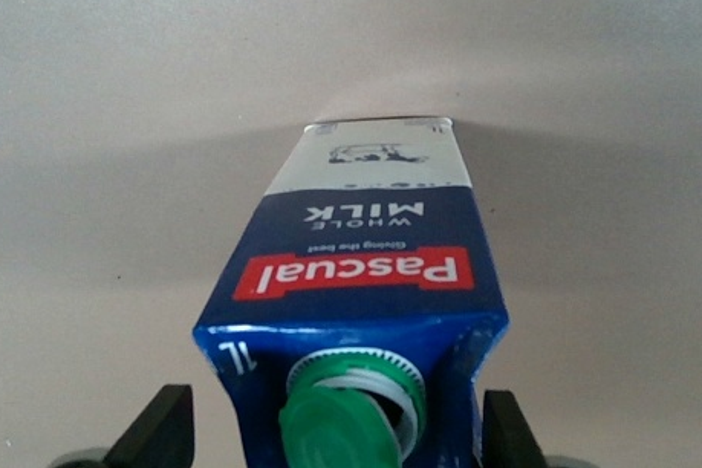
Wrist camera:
Along the camera's viewing axis, the green cap at (337, 436) is 11.5 cm out.
